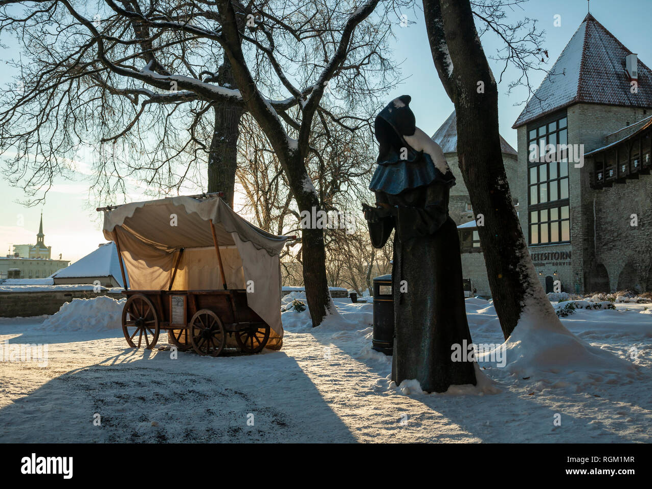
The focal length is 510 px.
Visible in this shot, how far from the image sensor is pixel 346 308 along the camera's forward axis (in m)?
17.6

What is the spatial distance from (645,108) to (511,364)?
3379 centimetres

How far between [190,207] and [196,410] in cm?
437

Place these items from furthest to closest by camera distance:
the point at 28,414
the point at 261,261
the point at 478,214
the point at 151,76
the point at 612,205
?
the point at 612,205, the point at 151,76, the point at 261,261, the point at 478,214, the point at 28,414

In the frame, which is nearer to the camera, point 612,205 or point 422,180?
point 422,180

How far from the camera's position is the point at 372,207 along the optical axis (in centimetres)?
663

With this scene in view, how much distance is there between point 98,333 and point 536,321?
11014 millimetres

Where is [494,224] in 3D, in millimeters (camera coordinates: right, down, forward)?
(2590, -310, 7807)

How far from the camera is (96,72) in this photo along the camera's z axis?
13170mm

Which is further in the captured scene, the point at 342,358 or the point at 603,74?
the point at 603,74

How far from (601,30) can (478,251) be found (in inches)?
714

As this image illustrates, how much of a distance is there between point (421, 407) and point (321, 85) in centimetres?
1066

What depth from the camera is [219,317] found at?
358 inches

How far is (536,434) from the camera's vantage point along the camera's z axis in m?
4.22

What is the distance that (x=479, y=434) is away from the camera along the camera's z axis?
429cm

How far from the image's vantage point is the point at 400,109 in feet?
20.8

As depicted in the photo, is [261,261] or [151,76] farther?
[151,76]

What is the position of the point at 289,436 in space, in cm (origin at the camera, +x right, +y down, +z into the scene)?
(-30, 160, 422)

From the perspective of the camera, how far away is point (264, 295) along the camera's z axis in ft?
30.6

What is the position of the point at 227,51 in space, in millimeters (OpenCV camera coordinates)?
(-2361, -4642, 12220)

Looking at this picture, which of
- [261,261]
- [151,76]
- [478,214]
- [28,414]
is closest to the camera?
[28,414]

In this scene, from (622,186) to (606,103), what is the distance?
20.4 ft
